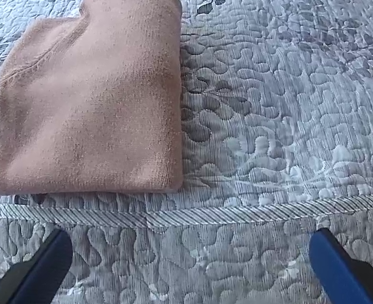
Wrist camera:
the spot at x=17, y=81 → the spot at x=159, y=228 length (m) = 0.24
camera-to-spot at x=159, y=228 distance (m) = 0.30
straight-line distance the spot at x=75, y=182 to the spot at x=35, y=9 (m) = 0.43
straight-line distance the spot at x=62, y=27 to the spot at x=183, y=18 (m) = 0.19
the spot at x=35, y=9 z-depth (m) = 0.48
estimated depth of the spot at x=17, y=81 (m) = 0.29
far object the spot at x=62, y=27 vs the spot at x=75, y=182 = spot at x=62, y=27
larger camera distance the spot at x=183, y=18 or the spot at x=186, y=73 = spot at x=183, y=18
